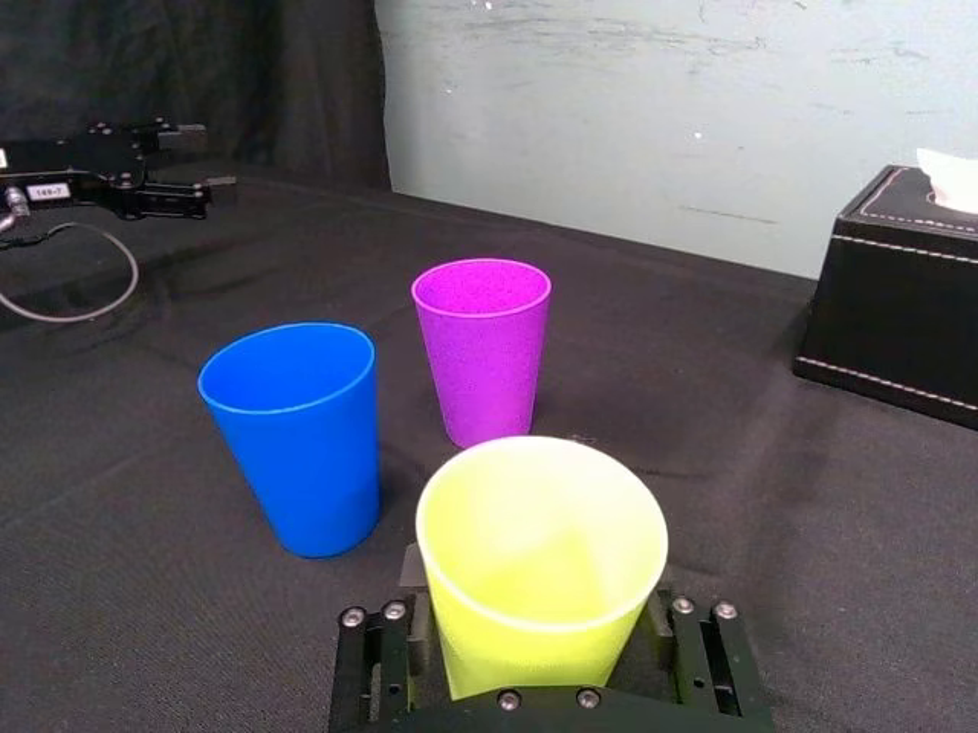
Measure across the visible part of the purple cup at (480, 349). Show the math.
Real span ≈ 5.3 cm
Edges: (429, 361), (543, 335)
Span in pixels = √((543 - 429)² + (361 - 335)²) = 117 px
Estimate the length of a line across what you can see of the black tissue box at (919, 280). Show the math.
Real span ≈ 10.1 cm
Edges: (883, 399), (941, 208)
Span in pixels = √((941 - 883)² + (399 - 208)²) = 200 px
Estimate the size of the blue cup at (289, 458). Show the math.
Real span ≈ 9.3 cm
Edges: (285, 326), (292, 552)
Span in pixels = √((292 - 285)² + (552 - 326)²) = 226 px
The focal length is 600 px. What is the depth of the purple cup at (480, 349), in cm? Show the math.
Depth = focal length × real span / span in pixels = 600 × 5.3 / 117 = 27.2 cm
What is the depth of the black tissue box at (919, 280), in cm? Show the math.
Depth = focal length × real span / span in pixels = 600 × 10.1 / 200 = 30.3 cm
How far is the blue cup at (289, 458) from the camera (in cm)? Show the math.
Depth = focal length × real span / span in pixels = 600 × 9.3 / 226 = 24.7 cm
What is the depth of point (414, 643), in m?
0.148
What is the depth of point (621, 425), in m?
0.317
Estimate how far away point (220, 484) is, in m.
0.287
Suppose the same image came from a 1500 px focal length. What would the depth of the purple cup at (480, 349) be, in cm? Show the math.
Depth = focal length × real span / span in pixels = 1500 × 5.3 / 117 = 67.9 cm
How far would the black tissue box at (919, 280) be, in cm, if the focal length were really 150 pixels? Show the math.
Depth = focal length × real span / span in pixels = 150 × 10.1 / 200 = 7.6 cm
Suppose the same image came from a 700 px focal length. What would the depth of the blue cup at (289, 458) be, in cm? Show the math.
Depth = focal length × real span / span in pixels = 700 × 9.3 / 226 = 28.8 cm
